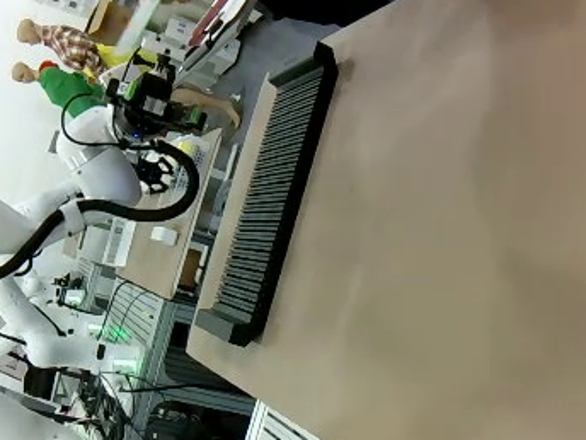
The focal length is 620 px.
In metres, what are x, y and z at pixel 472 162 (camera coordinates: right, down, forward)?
(0.180, -0.059, 0.597)

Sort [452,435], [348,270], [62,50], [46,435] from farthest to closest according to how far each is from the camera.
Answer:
[62,50] > [46,435] > [348,270] > [452,435]

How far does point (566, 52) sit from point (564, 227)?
17.5cm

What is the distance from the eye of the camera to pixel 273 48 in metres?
4.18

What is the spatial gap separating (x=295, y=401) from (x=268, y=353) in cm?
11.6

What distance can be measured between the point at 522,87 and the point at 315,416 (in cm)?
43.4

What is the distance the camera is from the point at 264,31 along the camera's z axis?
177.95 inches

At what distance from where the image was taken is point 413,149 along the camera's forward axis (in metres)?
0.70

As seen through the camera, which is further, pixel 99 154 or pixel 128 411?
pixel 128 411

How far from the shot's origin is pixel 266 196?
0.98m

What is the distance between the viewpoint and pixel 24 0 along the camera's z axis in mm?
4871

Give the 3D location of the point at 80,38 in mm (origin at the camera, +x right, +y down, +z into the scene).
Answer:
(-1371, -1216, 3748)

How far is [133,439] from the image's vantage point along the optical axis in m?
1.95

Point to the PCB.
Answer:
(149, 0)

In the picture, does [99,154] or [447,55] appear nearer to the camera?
[447,55]

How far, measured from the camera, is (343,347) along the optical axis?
695 millimetres

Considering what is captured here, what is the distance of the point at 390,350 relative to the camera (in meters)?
0.62

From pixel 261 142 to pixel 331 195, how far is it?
0.32 m
